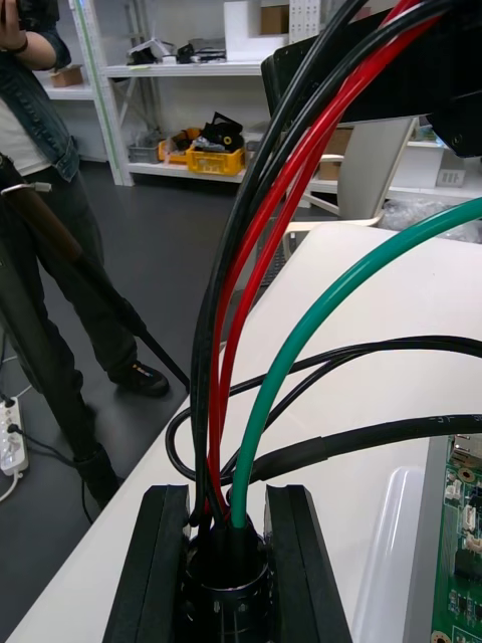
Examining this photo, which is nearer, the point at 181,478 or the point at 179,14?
the point at 181,478

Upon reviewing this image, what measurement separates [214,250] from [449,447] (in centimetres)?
201.9

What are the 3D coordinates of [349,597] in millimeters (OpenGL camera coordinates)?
(95, -234, -329)

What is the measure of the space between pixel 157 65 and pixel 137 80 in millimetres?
462

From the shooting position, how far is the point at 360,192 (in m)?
1.067

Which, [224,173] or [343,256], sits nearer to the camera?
[343,256]

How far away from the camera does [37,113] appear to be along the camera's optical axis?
0.854 m

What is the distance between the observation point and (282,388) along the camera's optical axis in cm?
51.2

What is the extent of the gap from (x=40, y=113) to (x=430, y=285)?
34.61 inches

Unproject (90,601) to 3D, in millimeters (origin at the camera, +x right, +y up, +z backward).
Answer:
(-128, -246, -341)

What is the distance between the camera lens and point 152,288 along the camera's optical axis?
193.9cm

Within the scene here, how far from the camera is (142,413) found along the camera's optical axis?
130.6 centimetres

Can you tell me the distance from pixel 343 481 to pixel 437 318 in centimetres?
31.4

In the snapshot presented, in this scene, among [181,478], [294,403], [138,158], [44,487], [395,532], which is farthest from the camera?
[138,158]

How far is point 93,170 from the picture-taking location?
11.552 ft

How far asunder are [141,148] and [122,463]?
2.601 m

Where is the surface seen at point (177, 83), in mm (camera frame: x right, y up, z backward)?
(-446, 1747, -2886)

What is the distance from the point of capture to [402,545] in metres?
0.294

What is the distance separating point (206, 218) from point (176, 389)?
58.24 inches

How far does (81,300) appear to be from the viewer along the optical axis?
1.135 m

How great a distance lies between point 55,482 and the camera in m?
1.140

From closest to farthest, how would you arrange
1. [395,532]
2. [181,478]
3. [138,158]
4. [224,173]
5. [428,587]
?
1. [428,587]
2. [395,532]
3. [181,478]
4. [224,173]
5. [138,158]

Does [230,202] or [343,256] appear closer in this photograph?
[343,256]
